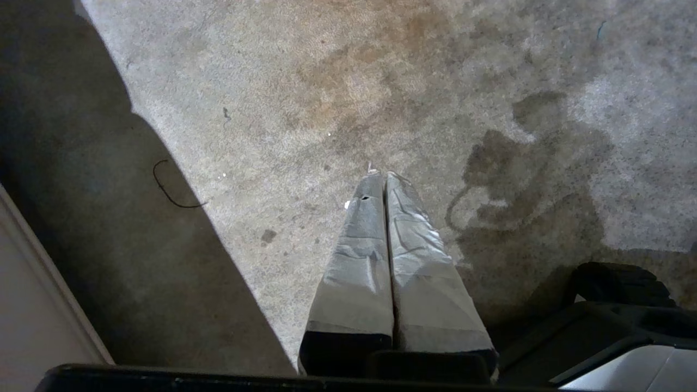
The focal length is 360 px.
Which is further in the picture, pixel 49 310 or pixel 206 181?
pixel 206 181

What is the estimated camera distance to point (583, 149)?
1.588 ft

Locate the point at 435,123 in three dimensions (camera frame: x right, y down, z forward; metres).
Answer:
(0.120, -0.108, 0.488)

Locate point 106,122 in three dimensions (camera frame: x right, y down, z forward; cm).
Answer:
(-35.7, -11.5, 51.2)

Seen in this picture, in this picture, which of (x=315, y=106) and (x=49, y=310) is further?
(x=315, y=106)

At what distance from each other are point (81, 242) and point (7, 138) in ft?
0.612

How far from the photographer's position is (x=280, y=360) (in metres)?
0.555

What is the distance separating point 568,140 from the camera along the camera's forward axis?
0.483m

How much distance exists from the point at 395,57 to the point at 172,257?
44.2cm

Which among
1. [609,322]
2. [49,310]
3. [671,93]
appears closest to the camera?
[609,322]

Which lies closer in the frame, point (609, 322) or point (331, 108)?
point (609, 322)

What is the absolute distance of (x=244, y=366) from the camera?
56.0cm

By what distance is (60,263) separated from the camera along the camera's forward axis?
549 millimetres

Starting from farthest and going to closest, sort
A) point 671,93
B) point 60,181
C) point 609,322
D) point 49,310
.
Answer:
point 60,181, point 671,93, point 49,310, point 609,322

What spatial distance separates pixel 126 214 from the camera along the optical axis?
0.532 meters

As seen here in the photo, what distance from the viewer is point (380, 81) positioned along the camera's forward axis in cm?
48.4

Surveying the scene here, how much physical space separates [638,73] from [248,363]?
27.69 inches

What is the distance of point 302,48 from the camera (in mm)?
483

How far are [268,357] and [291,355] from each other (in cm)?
3.6

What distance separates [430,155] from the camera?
495 mm

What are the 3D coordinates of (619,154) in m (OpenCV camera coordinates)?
(0.374, -0.064, 0.482)

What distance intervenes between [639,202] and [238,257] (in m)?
0.586

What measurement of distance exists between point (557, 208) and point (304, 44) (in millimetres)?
424
